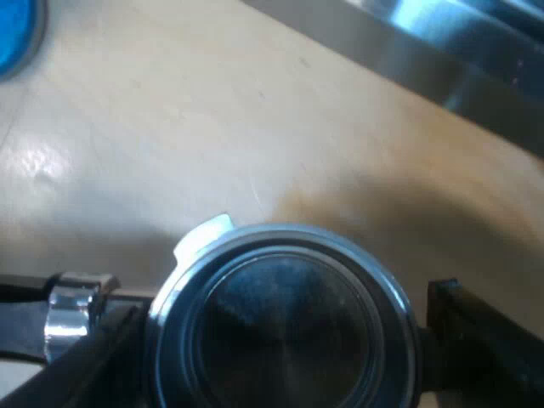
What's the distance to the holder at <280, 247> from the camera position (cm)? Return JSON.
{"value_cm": 12.1}
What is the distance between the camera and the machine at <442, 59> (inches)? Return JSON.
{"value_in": 5.4}
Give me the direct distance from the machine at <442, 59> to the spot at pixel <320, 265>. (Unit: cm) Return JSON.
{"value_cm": 6.3}
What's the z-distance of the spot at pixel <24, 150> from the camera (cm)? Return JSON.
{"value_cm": 19.6}
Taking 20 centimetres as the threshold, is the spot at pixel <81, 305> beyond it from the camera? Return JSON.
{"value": false}
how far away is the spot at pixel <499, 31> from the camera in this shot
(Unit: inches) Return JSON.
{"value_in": 4.7}
